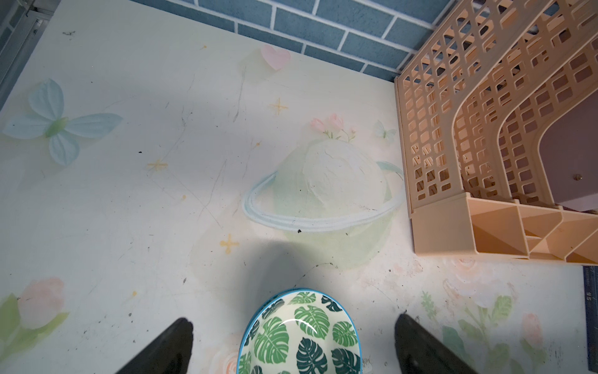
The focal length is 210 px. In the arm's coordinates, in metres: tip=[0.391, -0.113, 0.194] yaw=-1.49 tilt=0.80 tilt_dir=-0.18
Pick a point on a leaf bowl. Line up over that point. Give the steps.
Leaf bowl: at (300, 337)
Where the gripper would land: (256, 283)
Offset right in the image: about 0.050 m
Offset up in the image: about -0.053 m
Image right, in the arm's axes = (cos(yaw), sin(yaw)) = (cos(-1.49), sin(-1.49)) = (0.081, -0.997)
Image up, in the arm's axes = (-sin(yaw), cos(yaw)) = (0.997, 0.081)
Move = offset right * image right + offset up * image up = 0.050 * (0.081, -0.997) + (-0.053) * (0.997, 0.081) = (-0.049, -0.054) m
New position = tip + move = (0.391, -0.113) + (-0.049, -0.054) = (0.342, -0.167) m
Length of the move = sqrt((-0.049)^2 + (-0.054)^2) = 0.073 m
Lined up before moving (within 0.02 m)? 0.073 >= 0.02, so no
